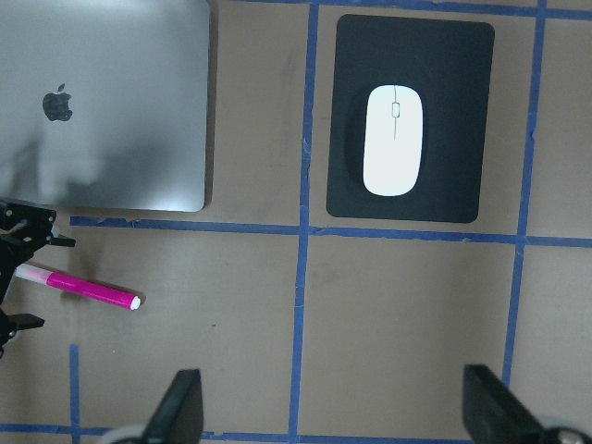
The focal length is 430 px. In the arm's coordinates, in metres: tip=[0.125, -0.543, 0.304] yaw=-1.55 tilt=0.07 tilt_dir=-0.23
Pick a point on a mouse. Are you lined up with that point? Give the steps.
Mouse: at (393, 138)
Where the gripper would land: (305, 263)
Error right in the picture ≈ 0.092 m
Error up in the picture ≈ 0.128 m
Picture right, in the arm's axes = (cos(yaw), sin(yaw)) = (cos(-1.55), sin(-1.55)) = (0.021, -1.000)
Picture up, in the arm's axes = (-sin(yaw), cos(yaw)) = (1.000, 0.021)
Move = error right · picture right + error up · picture up = 0.092 · (0.021, -1.000) + 0.128 · (1.000, 0.021) = (0.130, -0.089) m
New position = tip + move = (0.125, -0.543) + (0.130, -0.089) = (0.255, -0.632) m
Distance to move = √(0.130² + (-0.089)²) = 0.158 m
Lined up (within 0.02 m)? 0.158 ≥ 0.02, so no
